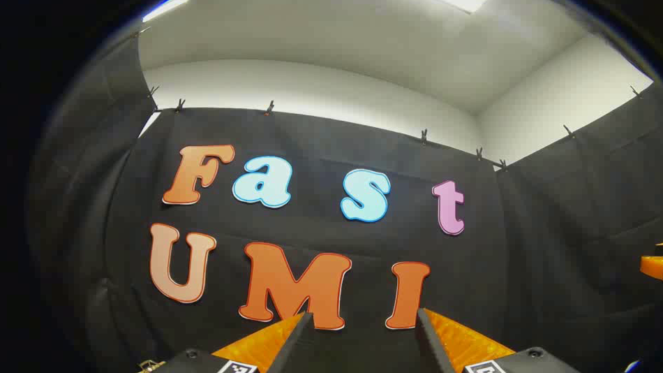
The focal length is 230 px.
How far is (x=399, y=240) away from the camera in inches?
25.62

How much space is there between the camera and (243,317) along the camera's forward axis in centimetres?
51.1

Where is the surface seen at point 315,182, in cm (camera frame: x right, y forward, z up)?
(-5.2, 72.0, 1.5)

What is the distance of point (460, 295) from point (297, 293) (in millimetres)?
547

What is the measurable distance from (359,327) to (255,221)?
19.39 inches

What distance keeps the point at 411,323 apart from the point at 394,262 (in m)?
0.244

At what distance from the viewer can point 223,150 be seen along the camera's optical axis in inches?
29.82

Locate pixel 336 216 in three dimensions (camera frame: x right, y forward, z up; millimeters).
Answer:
(13, 681, -104)

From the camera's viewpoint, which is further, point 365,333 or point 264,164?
point 264,164

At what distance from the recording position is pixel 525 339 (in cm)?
39.2

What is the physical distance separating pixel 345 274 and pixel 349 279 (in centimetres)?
2.0

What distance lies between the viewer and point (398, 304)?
0.568 m

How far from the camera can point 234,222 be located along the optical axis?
25.44 inches

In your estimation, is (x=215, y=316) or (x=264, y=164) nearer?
(x=215, y=316)

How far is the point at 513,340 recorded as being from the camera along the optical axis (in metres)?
0.429

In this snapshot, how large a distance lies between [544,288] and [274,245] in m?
1.017

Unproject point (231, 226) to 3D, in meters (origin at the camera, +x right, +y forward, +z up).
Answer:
(-0.320, 0.639, -0.132)

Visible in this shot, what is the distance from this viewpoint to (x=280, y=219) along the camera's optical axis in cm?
66.7

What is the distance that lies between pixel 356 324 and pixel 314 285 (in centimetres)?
18.9

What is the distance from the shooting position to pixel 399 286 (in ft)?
1.935
